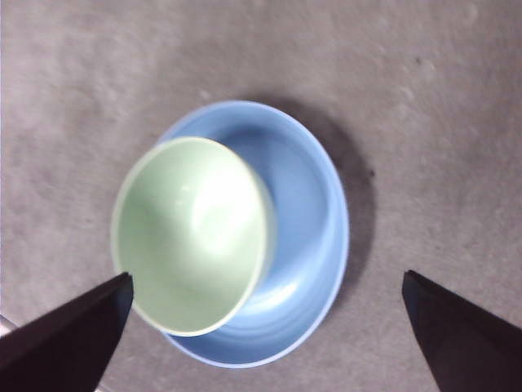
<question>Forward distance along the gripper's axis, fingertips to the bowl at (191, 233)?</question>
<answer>7.2 in</answer>
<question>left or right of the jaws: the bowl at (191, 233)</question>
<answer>Left</answer>
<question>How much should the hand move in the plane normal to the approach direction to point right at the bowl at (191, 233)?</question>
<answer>Left: 2.6 in; down: 3.0 in</answer>
